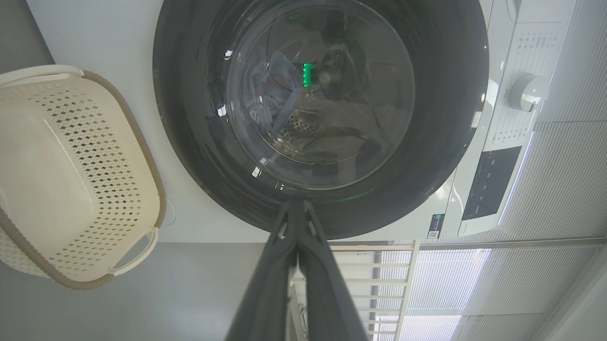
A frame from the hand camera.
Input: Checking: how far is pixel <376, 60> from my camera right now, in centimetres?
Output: About 36.3 centimetres.
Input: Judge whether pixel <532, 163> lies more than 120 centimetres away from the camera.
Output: No.
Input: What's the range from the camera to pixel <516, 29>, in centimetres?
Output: About 33.4 centimetres.
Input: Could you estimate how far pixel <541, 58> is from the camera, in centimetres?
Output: About 35.5 centimetres.
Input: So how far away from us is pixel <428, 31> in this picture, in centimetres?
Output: About 30.1 centimetres.
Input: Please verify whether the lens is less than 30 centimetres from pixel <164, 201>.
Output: No.
